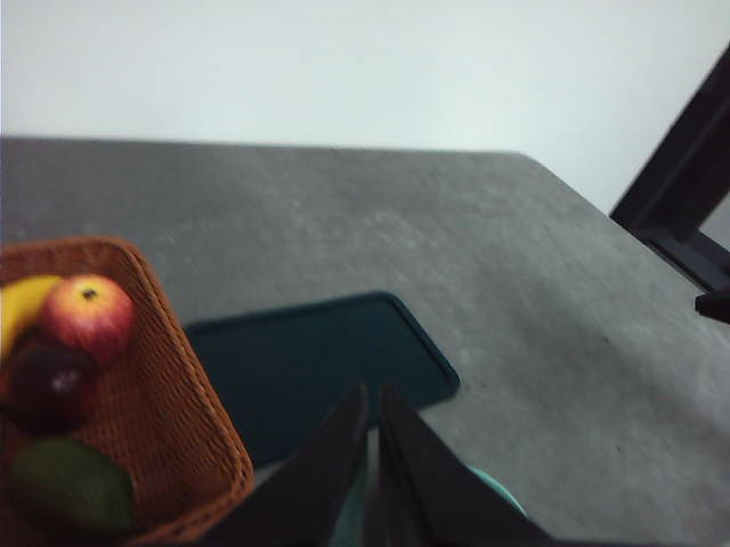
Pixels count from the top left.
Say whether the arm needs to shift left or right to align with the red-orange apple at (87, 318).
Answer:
left
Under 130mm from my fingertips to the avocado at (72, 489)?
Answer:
nope
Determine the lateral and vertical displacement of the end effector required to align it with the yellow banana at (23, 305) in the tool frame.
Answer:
left by 27.9cm, down by 9.7cm
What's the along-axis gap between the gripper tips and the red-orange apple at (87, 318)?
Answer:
25.3cm
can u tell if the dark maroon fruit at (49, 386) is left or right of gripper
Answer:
left
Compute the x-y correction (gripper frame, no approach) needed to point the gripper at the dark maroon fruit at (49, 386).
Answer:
left by 22.3cm, down by 12.6cm
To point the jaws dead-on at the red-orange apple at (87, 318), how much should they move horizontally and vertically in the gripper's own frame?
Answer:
left by 21.8cm, down by 9.9cm
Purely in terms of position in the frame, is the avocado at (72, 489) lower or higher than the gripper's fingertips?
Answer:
lower
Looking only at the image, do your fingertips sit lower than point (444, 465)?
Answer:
nope
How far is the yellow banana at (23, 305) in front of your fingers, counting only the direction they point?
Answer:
27.3cm
